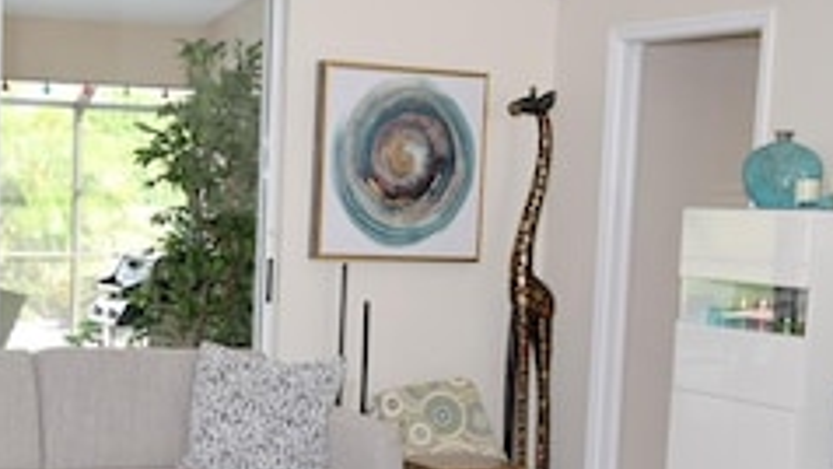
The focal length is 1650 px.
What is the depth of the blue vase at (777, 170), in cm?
578.5
